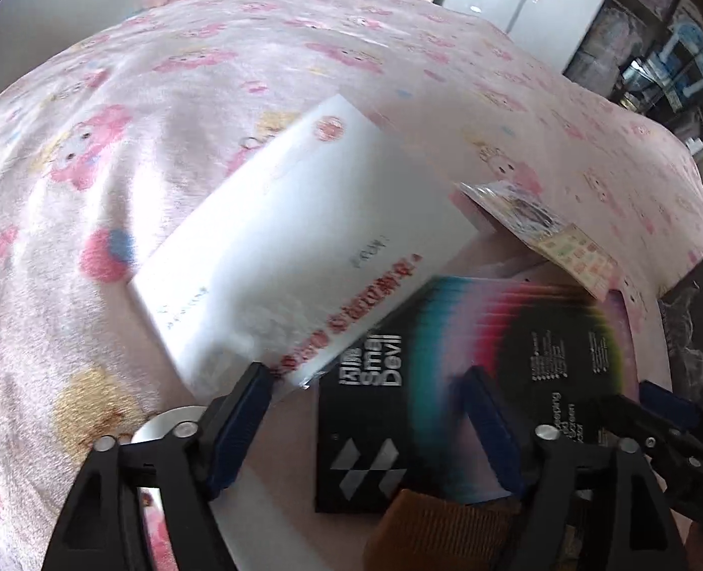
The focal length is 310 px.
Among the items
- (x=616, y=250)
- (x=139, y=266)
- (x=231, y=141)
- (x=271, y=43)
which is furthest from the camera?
(x=271, y=43)

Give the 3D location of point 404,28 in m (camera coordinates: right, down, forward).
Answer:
(0.106, -0.550, 0.485)

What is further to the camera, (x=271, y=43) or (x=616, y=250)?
(x=271, y=43)

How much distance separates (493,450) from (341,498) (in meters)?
0.056

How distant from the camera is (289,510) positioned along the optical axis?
0.295 ft

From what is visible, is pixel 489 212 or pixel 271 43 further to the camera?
pixel 271 43

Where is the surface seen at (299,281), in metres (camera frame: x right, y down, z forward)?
(-0.021, -0.001, 0.121)

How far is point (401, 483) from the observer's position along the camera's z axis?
0.095 m

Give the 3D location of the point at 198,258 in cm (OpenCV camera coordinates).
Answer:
(-6.7, -1.2, 12.4)

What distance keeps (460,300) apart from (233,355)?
95 millimetres

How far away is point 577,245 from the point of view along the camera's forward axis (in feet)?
0.567

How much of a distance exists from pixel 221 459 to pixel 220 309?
6.5cm

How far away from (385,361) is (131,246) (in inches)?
4.89

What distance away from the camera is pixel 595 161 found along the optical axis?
35.4 centimetres

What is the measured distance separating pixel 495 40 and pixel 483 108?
57.1cm

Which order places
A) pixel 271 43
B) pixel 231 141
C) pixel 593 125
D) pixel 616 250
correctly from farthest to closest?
1. pixel 593 125
2. pixel 271 43
3. pixel 616 250
4. pixel 231 141

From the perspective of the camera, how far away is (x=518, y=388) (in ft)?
0.365

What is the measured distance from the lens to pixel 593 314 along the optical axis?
0.130m

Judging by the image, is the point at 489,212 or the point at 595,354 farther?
the point at 489,212

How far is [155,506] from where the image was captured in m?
0.073

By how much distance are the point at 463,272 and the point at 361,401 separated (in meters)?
0.089

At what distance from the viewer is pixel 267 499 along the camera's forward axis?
90mm

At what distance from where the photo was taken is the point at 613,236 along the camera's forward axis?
249 mm
